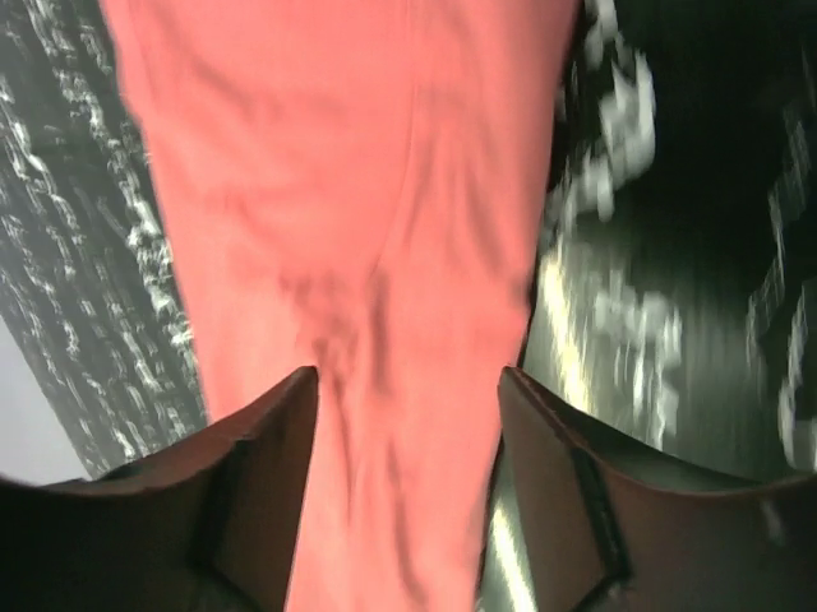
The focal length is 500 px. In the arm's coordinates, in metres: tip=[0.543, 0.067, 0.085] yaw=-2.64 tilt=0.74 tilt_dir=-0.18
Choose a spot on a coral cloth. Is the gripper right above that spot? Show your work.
Coral cloth: at (350, 152)
Where the gripper would land: (511, 299)
Offset right in the picture ≈ -0.075 m
Offset up in the picture ≈ 0.053 m
Picture right, in the arm's axes = (cos(yaw), sin(yaw)) = (cos(-2.64), sin(-2.64)) = (-0.877, -0.481)
Picture up, in the arm's axes = (-sin(yaw), cos(yaw)) = (0.481, -0.877)
Move = offset right × picture right + offset up × picture up = -0.075 × (-0.877, -0.481) + 0.053 × (0.481, -0.877) = (0.091, -0.010) m
Goal = tip + move = (0.543, 0.067) + (0.091, -0.010) = (0.634, 0.057) m
Length of the move = √(0.091² + (-0.010)²) = 0.092 m
Lined up (within 0.02 m)? 0.092 ≥ 0.02, so no
